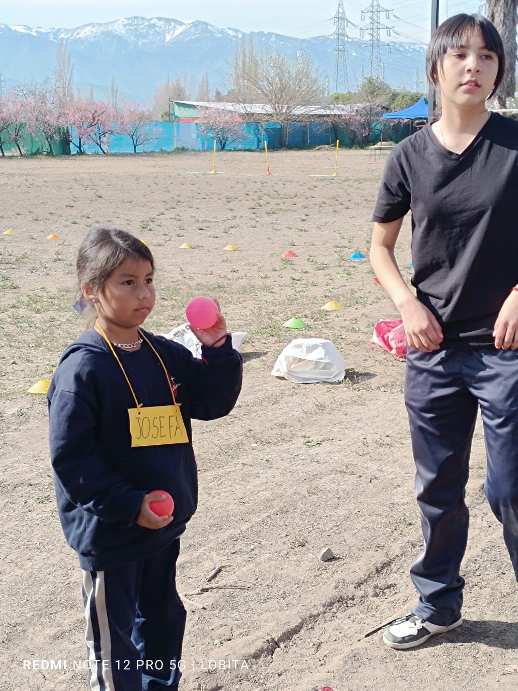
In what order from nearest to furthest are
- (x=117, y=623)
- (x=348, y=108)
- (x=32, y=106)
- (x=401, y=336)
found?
(x=117, y=623), (x=401, y=336), (x=32, y=106), (x=348, y=108)

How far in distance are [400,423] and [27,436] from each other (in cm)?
223

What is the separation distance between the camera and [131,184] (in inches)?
870

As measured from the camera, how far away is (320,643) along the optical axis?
2.67m

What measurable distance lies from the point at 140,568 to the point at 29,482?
2.03 m

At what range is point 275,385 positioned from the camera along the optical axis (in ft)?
17.6

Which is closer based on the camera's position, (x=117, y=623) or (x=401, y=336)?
(x=117, y=623)

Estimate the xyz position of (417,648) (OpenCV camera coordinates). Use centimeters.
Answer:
(54, 104, 263)

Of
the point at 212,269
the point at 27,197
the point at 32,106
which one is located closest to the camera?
the point at 212,269

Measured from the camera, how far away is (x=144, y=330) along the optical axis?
228 centimetres

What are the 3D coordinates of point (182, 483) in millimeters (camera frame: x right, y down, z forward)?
(-210, 380, 2113)

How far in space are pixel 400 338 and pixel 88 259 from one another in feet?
13.5

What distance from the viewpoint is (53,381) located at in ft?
6.70

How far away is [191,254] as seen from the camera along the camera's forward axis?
35.1 ft

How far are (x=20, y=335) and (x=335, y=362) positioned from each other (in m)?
2.86

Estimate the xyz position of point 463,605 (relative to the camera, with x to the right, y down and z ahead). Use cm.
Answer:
(77, 97, 287)

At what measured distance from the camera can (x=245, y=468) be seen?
4.09 meters

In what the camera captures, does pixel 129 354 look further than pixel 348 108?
No

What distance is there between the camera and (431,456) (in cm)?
250

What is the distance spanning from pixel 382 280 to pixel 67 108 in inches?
2243

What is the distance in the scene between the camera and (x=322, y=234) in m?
12.4

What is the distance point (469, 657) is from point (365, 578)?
57cm

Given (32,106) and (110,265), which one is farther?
(32,106)
